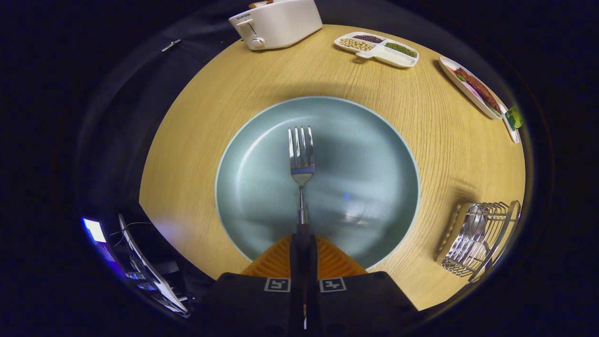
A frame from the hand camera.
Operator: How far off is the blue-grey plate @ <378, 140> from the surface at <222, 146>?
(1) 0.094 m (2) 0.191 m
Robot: 2
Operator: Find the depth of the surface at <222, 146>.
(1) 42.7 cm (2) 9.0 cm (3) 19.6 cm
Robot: 3
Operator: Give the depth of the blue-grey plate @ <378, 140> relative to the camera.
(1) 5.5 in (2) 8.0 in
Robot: 1
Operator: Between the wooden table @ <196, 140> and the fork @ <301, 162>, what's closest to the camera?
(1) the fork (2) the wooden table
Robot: 1
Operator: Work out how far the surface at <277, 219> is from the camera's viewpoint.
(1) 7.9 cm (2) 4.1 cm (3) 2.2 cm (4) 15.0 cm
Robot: 4
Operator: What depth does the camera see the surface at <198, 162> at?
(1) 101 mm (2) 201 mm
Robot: 2
